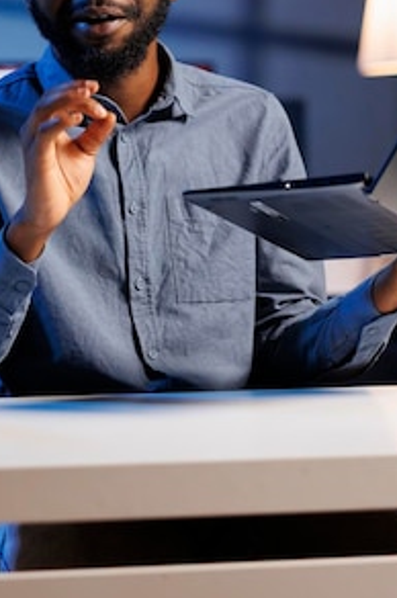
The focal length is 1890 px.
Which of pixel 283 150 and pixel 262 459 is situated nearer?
pixel 262 459

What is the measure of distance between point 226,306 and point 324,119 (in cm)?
474

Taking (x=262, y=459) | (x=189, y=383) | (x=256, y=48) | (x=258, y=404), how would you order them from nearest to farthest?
1. (x=262, y=459)
2. (x=258, y=404)
3. (x=189, y=383)
4. (x=256, y=48)

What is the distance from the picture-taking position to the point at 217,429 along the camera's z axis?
4.99 feet

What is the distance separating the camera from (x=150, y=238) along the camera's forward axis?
2.07m

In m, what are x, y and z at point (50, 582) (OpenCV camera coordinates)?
(-0.10, 0.20, 1.32)

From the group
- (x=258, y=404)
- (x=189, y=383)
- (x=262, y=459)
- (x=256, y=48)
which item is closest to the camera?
(x=262, y=459)

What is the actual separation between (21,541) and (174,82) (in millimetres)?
659

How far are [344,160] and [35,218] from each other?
510cm

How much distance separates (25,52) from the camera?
6536 mm

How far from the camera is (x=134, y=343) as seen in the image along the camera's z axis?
2.03m

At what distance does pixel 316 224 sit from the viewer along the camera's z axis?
178 centimetres

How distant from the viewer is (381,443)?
4.69 feet

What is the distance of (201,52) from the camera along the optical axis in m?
6.69

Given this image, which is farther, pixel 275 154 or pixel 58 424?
pixel 275 154

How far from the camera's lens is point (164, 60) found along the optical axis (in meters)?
2.18

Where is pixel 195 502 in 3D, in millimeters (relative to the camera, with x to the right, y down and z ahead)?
(-2, 143, 1331)

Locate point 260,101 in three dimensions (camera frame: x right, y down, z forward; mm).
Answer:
(75, -236, 2247)

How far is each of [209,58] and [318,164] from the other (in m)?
0.54

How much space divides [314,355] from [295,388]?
3.6 inches

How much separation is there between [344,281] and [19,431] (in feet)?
9.96

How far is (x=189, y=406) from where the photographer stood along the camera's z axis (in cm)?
169
